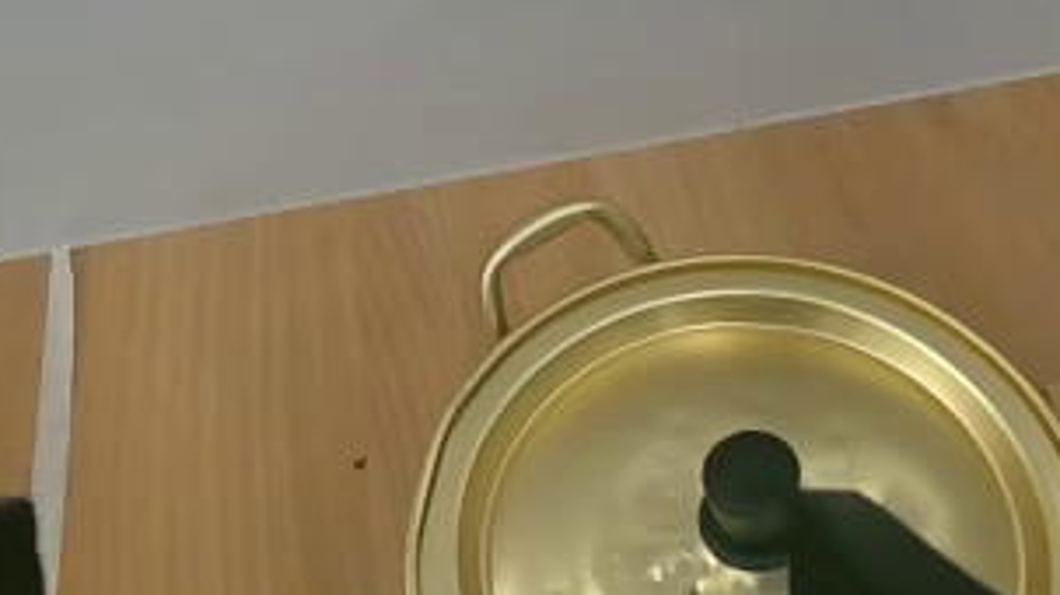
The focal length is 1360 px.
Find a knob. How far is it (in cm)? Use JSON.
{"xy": [746, 491], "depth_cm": 31.7}
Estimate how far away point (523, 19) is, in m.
0.470
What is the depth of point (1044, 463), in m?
0.342
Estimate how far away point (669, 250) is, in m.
0.491
